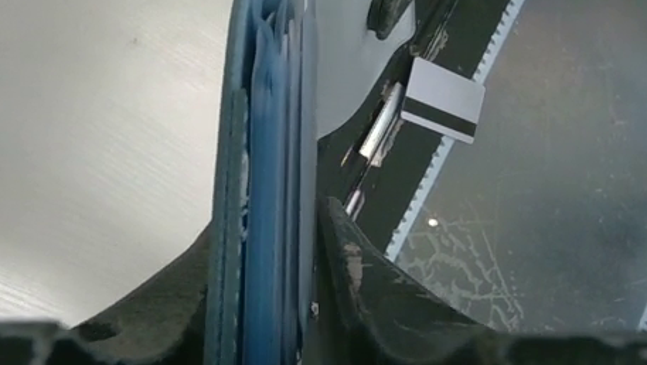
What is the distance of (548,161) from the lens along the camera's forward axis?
610 millimetres

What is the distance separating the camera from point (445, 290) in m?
0.556

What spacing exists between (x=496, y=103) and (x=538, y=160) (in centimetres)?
7.8

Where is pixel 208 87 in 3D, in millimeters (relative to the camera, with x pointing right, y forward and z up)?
(-82, 431, 69)

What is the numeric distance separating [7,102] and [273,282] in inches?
13.48

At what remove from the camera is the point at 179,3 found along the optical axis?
414mm

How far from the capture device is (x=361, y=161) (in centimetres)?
50.0

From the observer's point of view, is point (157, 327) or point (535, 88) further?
point (535, 88)

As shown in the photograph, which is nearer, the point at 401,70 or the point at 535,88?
the point at 401,70

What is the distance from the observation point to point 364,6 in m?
0.131

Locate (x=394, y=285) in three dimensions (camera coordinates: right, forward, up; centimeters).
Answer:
(1.0, 9.4, -1.5)

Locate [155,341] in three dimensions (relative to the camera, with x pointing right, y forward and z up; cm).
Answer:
(-1.9, 6.9, -1.8)

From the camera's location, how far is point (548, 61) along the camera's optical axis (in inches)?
23.56

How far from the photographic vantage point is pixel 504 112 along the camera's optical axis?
574 mm

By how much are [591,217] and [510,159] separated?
0.431 feet

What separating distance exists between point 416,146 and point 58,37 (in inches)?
11.64

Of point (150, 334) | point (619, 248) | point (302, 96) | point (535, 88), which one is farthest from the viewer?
point (619, 248)

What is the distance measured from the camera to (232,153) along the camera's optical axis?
8.9 centimetres

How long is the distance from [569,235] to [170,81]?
0.431m

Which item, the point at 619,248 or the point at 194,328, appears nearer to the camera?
the point at 194,328

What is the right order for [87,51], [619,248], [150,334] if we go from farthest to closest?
[619,248], [87,51], [150,334]

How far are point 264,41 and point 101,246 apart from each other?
1.149ft

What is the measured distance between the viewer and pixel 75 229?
396 mm
